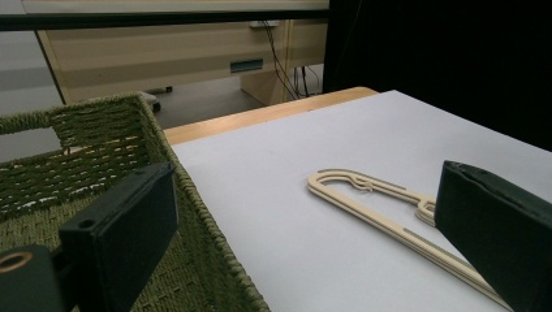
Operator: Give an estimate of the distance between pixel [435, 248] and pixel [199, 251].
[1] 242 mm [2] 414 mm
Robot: 1
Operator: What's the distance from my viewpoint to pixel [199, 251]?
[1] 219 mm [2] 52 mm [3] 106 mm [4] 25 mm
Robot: 1
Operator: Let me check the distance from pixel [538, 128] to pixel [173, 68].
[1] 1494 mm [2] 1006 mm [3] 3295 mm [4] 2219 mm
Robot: 1
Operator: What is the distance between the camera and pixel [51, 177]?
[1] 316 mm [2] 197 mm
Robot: 1
